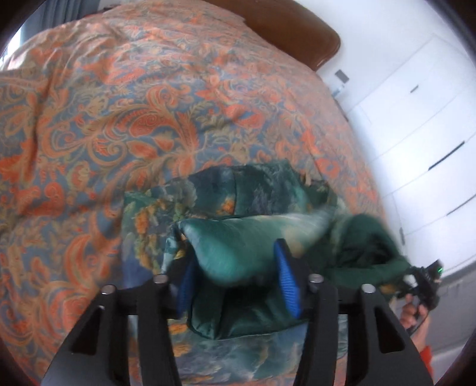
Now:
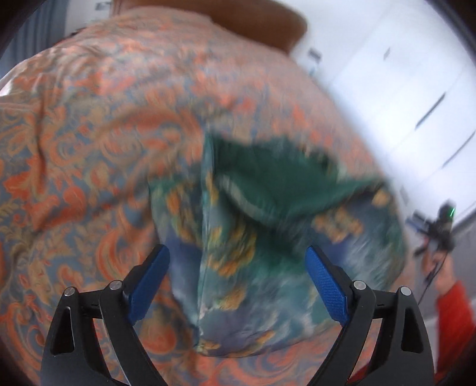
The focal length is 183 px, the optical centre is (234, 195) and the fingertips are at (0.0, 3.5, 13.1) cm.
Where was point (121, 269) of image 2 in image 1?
[84, 274]
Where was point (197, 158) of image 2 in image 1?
[184, 172]
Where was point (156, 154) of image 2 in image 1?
[141, 162]
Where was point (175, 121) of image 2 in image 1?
[171, 127]
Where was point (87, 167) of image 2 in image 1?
[71, 164]
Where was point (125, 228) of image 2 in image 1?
[95, 235]
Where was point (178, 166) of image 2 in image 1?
[161, 178]
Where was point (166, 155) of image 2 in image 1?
[151, 164]
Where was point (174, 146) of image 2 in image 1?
[163, 155]
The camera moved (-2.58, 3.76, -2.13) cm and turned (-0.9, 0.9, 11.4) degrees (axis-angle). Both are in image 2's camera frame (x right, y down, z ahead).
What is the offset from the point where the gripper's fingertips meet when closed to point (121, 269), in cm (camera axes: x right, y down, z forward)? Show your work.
Same point in image 1: (84, 274)
Lens distortion: too large to triangulate
Depth by eye: about 16.2 cm
Right of the camera: about -12.6 cm
Down from the camera: about 8.2 cm
From the fingertips = (right, down, depth) - fingertips = (-12.6, 8.2, 16.2) - (0.0, 3.5, 13.1) = (-12.6, 4.7, 3.1) cm
Is that point where the fingertips would close? no
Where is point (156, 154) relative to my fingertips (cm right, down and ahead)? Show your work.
Same point in image 1: (141, 162)
Lens distortion: too large to triangulate
Depth by eye: about 25.0 cm
Right of the camera: about -11.7 cm
Down from the camera: about -6.1 cm
From the fingertips = (right, down, depth) - fingertips = (-11.7, -6.1, 25.0) - (0.0, 3.5, 13.1) = (-11.7, -9.6, 11.9) cm
Is that point where the fingertips would close? no
